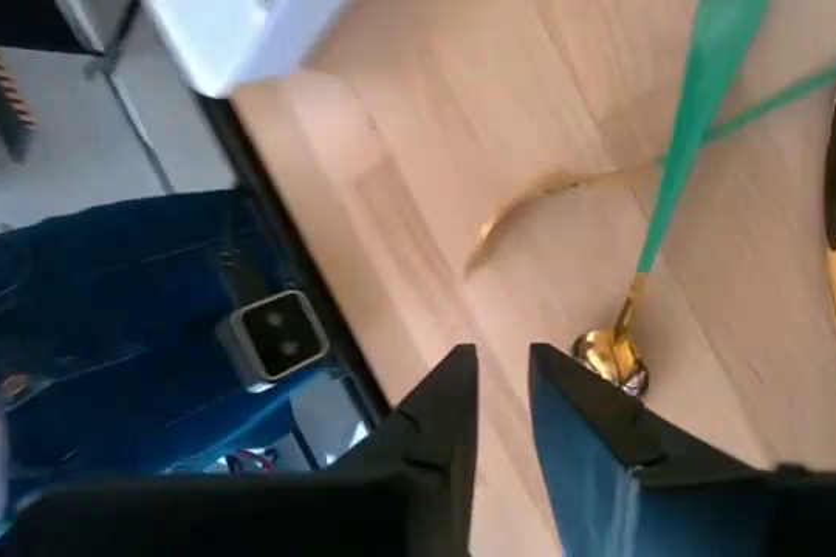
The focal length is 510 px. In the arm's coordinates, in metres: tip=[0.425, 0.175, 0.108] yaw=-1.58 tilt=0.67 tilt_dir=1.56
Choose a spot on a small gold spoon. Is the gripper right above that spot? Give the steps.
Small gold spoon: pixel (647, 246)
Spot straight below the gripper: (661, 252)
Gap right in the picture ≈ -0.005 m
Gap up in the picture ≈ 0.002 m
Picture right, in the arm's axes = (cos(yaw), sin(yaw)) = (cos(-1.58), sin(-1.58)) = (-0.009, -1.000)
Picture up, in the arm's axes = (-sin(yaw), cos(yaw)) = (1.000, -0.009)
Move = gap right × picture right + gap up × picture up = -0.005 × (-0.009, -1.000) + 0.002 × (1.000, -0.009) = (0.002, 0.005) m
Goal = tip + move = (0.425, 0.175) + (0.002, 0.005) = (0.427, 0.180) m
Distance to move = √(0.002² + 0.005²) = 0.005 m
Lined up (within 0.02 m)? 0.005 < 0.02, so yes
